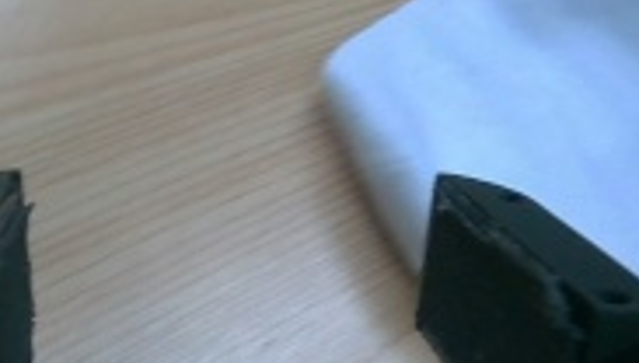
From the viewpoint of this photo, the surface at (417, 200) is 16 cm away.
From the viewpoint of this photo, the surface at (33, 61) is 16 cm away.
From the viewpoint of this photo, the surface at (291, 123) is 17 cm away.
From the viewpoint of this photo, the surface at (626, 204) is 18 cm away.
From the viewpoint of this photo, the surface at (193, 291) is 14 cm away.
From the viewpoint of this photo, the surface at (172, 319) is 14 cm away.
